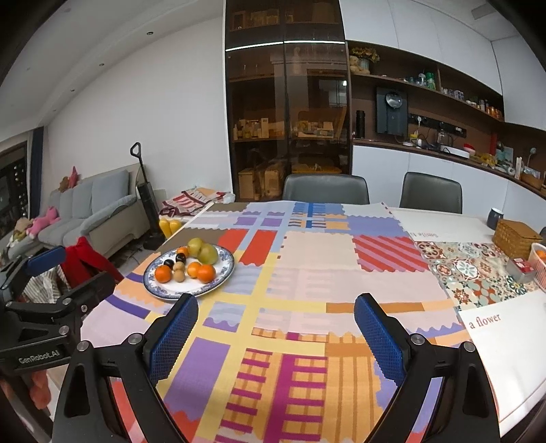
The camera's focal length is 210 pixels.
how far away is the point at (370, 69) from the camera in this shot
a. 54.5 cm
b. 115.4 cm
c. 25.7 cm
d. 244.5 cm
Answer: b
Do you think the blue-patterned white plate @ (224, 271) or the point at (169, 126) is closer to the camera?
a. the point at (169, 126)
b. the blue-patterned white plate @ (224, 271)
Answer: b
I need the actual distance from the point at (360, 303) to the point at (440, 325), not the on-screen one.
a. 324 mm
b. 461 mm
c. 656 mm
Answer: a
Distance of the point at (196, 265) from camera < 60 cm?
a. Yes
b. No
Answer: a
